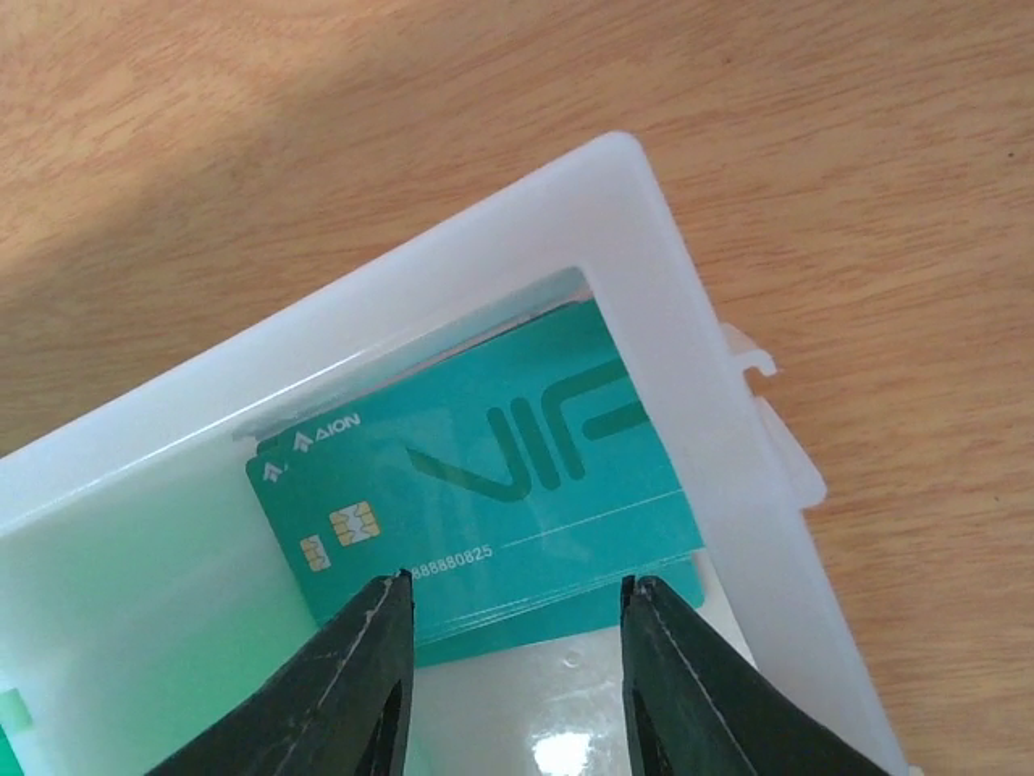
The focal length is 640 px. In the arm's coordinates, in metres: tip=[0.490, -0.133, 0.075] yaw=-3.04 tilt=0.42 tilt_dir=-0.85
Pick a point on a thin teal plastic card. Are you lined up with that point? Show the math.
Thin teal plastic card: at (508, 476)
Going straight down, the gripper lands at: (563, 526)
Gap right in the picture ~ -0.012 m
Gap up in the picture ~ 0.010 m
Picture right, in the arm's axes = (cos(yaw), sin(yaw)) = (cos(-3.04), sin(-3.04)) = (-0.995, -0.101)
Picture up, in the arm's axes = (-sin(yaw), cos(yaw)) = (0.101, -0.995)
Move = gap right * picture right + gap up * picture up = -0.012 * (-0.995, -0.101) + 0.010 * (0.101, -0.995) = (0.013, -0.009) m
Goal = tip + move = (0.490, -0.133) + (0.013, -0.009) = (0.503, -0.142) m
Length of the move = sqrt(0.013**2 + (-0.009)**2) = 0.016 m
Lined up (within 0.02 m)? 0.016 < 0.02, so yes
